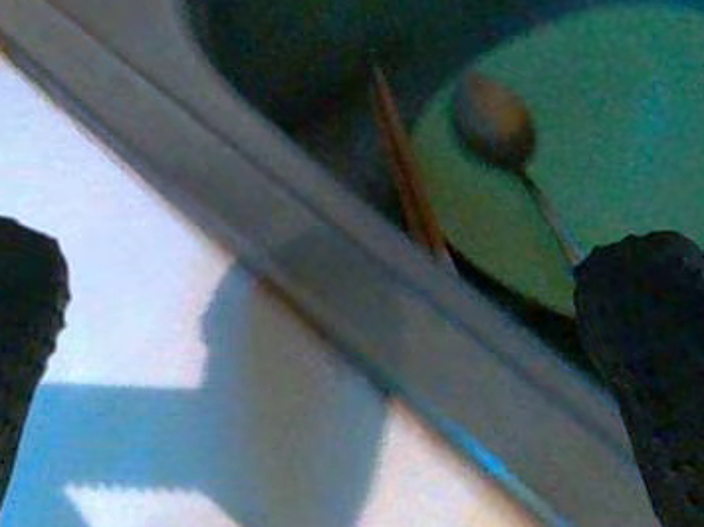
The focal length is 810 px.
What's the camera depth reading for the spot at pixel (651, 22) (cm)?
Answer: Around 42.9 cm
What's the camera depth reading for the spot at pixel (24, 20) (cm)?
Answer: Around 21.7 cm
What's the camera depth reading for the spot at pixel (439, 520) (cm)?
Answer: Around 14.1 cm
